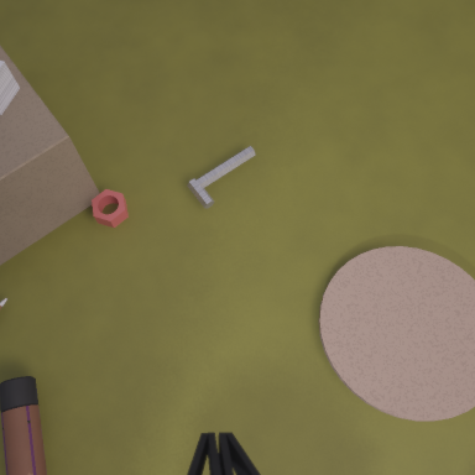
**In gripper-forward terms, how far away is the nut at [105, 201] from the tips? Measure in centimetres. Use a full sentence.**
Measured along the approach axis, the fingertips are short of the nut at [105, 201] by 19.0 centimetres.

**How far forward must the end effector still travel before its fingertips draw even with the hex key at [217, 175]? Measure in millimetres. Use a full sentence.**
The hex key at [217, 175] lies ahead of the gripper tips, along the gripper axis, by 191 millimetres.

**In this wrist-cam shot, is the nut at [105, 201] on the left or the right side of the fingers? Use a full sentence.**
The nut at [105, 201] lies to the gripper's left.

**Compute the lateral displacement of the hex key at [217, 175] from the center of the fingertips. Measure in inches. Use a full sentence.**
With respect to the gripper tips, the lateral displacement of the hex key at [217, 175] is 0.7 inches to the right.

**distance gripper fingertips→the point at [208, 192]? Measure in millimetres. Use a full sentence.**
The gap from the gripper tips to the point at [208, 192] is around 194 millimetres.

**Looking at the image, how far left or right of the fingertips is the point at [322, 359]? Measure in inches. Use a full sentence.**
I need to move sideways to line up with the point at [322, 359], and the move is 2.7 inches to the right.

